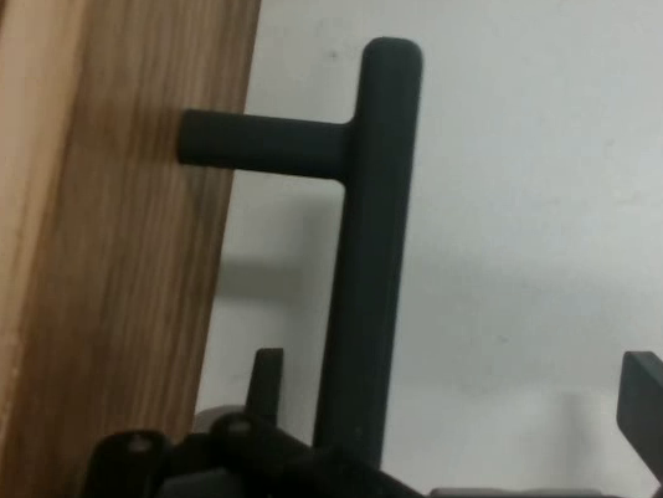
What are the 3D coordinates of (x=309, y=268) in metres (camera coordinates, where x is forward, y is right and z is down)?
(0.248, -0.007, 0.007)

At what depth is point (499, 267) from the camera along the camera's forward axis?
0.240 meters

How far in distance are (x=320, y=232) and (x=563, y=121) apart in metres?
0.088

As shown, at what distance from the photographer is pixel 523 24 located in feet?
0.841

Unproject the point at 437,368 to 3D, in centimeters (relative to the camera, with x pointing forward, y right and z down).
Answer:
(23.6, 3.3, 3.7)

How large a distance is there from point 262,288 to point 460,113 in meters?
0.089

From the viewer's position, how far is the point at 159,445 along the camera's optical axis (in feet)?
0.392

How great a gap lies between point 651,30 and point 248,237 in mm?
150

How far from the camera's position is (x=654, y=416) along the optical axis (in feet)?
0.514

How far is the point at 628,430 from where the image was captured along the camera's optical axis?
0.172 m

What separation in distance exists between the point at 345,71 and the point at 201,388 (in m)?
0.118

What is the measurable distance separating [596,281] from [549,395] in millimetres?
39

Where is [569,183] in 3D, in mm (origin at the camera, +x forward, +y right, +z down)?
(243, 77, -21)

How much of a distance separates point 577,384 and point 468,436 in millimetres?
36

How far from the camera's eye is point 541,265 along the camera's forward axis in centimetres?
23.9

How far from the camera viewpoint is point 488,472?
22.8 cm

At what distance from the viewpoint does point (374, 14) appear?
26.4 centimetres

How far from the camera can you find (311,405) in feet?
0.782
